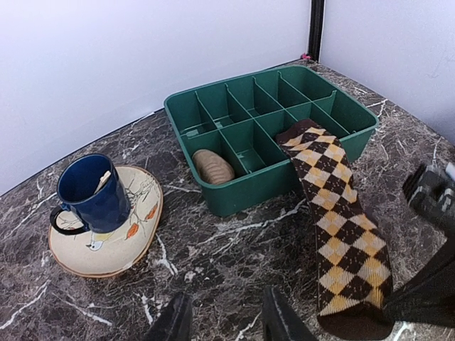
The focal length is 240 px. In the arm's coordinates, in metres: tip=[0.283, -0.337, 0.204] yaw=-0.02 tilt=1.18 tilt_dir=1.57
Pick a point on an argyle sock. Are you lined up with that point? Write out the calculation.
Argyle sock: at (354, 275)
Going straight down, the gripper lands at: (237, 336)
Offset right in the picture ≈ 0.103 m
Offset up in the picture ≈ 0.031 m
Picture right, in the arm's axes = (cos(yaw), sin(yaw)) = (cos(-0.02), sin(-0.02)) = (1.000, -0.020)
Picture up, in the arm's axes = (-sin(yaw), cos(yaw)) = (0.020, 1.000)
Move = offset right × picture right + offset up × picture up = 0.103 × (1.000, -0.020) + 0.031 × (0.020, 1.000) = (0.104, 0.029) m
New position = tip + move = (0.283, -0.337) + (0.104, 0.029) = (0.387, -0.308) m
Distance to move = √(0.104² + 0.029²) = 0.108 m
Lined up (within 0.02 m)? 0.108 ≥ 0.02, so no
